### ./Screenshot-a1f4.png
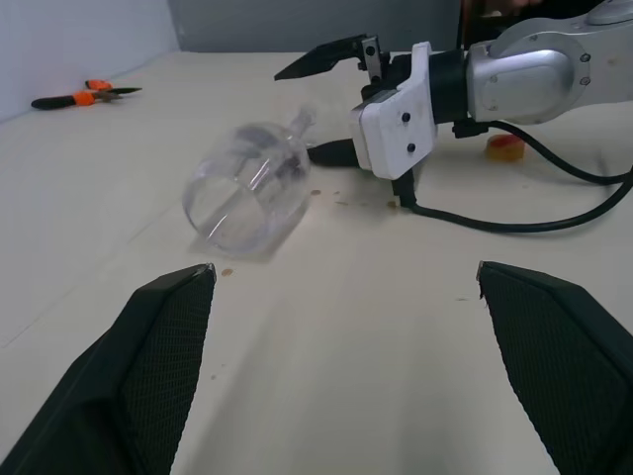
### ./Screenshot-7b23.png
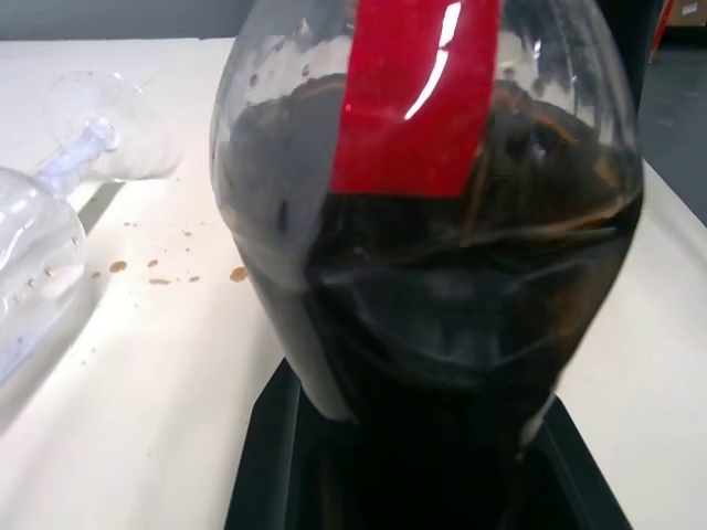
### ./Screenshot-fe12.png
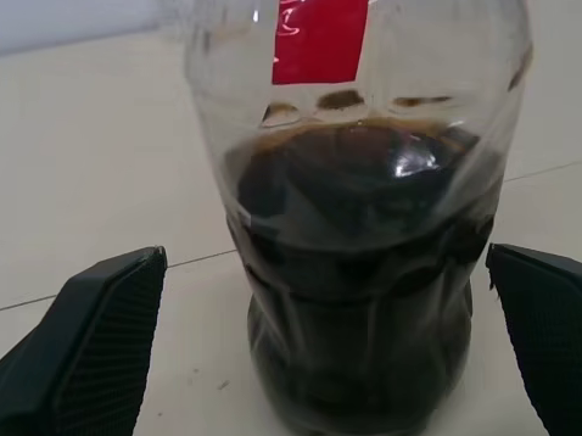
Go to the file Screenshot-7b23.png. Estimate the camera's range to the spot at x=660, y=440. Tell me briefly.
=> The scene depth at the spot at x=660, y=440 is 0.15 m.
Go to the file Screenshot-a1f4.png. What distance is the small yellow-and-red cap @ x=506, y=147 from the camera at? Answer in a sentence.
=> Measured from the camera, the small yellow-and-red cap @ x=506, y=147 is 0.32 m away.
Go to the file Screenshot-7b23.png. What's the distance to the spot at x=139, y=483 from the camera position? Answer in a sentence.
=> In camera coordinates, the spot at x=139, y=483 has a depth of 0.14 m.
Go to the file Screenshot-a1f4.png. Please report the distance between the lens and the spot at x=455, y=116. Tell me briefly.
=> The scene depth at the spot at x=455, y=116 is 0.27 m.
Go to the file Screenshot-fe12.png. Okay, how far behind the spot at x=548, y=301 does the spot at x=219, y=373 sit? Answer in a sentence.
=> Seen from the camera, the spot at x=219, y=373 lies further off than the spot at x=548, y=301 by about 0.07 m.
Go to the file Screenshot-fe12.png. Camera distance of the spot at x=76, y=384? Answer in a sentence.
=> The distance from the camera to the spot at x=76, y=384 is 0.06 m.
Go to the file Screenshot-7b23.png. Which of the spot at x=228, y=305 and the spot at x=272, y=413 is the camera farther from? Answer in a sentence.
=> Comparing the spot at x=272, y=413 and the spot at x=228, y=305, the more distant object is the spot at x=228, y=305.
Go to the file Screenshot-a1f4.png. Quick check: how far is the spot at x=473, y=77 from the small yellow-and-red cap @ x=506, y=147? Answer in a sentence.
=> Going straight from the spot at x=473, y=77 to the small yellow-and-red cap @ x=506, y=147 covers 0.10 m.
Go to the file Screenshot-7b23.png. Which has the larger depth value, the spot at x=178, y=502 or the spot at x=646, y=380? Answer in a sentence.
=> Of the spot at x=178, y=502 and the spot at x=646, y=380, the one sitting further away is the spot at x=646, y=380.
